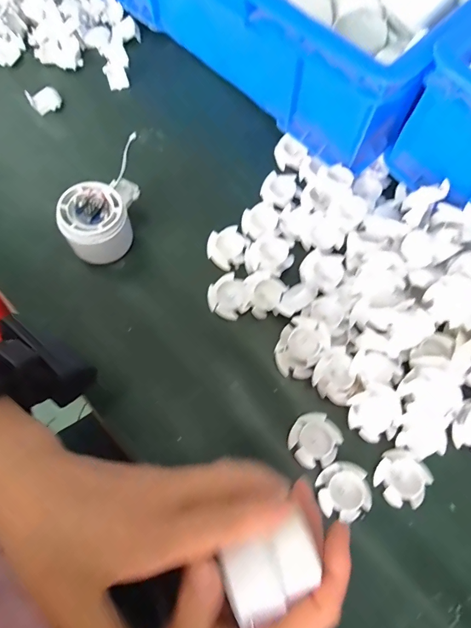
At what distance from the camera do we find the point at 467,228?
0.346 meters

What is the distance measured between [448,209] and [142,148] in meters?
0.317

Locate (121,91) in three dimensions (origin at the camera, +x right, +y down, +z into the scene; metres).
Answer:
(-0.133, -0.261, 0.445)

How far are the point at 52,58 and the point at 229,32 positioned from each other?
8.64 inches

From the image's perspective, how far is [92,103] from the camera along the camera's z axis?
0.441 m

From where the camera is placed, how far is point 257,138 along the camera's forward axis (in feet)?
1.483

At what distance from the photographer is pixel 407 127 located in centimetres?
34.8

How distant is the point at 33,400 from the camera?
0.242m

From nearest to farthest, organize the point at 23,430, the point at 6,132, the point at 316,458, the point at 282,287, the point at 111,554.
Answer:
1. the point at 111,554
2. the point at 23,430
3. the point at 316,458
4. the point at 282,287
5. the point at 6,132

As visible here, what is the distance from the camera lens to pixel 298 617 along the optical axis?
20.0 centimetres

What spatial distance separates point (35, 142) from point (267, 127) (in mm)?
266

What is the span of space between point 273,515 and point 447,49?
1.133 feet

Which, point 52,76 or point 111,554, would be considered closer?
point 111,554

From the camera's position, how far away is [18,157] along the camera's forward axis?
41.6 cm

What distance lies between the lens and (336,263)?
35.3cm

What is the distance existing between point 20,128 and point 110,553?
17.46 inches

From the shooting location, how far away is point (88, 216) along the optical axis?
13.05 inches

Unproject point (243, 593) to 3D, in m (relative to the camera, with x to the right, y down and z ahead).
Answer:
(0.004, 0.142, 0.193)

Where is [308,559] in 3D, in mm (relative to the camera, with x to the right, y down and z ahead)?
(38, 129, 200)

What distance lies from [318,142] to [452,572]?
39.5 centimetres

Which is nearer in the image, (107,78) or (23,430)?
(23,430)

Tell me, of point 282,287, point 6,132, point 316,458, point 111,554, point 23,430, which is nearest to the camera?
point 111,554

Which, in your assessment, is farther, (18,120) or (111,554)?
(18,120)
